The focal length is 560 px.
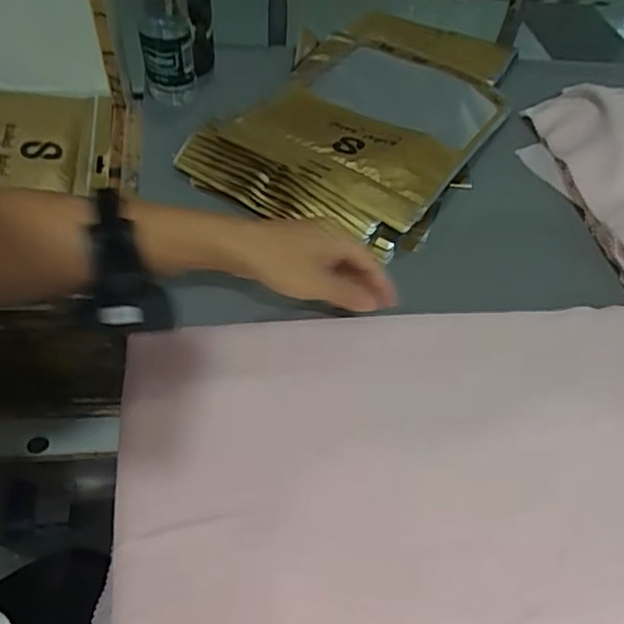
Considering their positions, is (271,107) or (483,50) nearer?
(271,107)

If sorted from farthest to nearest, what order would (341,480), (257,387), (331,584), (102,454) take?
(102,454)
(257,387)
(341,480)
(331,584)

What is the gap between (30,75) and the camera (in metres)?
0.744

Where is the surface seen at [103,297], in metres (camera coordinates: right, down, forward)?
(-0.153, -0.006, 0.435)

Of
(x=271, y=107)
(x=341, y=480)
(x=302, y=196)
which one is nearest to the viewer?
(x=341, y=480)

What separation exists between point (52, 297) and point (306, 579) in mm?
278

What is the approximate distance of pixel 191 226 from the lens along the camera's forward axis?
43.8cm

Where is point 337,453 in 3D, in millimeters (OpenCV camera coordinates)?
(22, 120, 452)

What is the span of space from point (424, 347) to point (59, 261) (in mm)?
303

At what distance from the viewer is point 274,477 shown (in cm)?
43.6

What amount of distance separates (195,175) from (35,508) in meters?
0.755

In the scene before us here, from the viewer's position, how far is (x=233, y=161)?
66.0cm

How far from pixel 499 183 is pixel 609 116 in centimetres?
17.8

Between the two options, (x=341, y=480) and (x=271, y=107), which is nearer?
(x=341, y=480)

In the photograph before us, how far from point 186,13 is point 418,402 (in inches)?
21.71

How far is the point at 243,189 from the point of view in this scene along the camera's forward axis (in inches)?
25.21

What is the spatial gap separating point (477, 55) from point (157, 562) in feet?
2.719

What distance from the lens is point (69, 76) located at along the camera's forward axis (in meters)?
0.736

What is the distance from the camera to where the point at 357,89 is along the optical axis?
0.810m

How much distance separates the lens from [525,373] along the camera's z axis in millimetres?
498

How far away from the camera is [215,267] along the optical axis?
459 millimetres

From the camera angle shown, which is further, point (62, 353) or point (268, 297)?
point (62, 353)

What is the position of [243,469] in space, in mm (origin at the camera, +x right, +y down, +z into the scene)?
(-54, 128, 437)
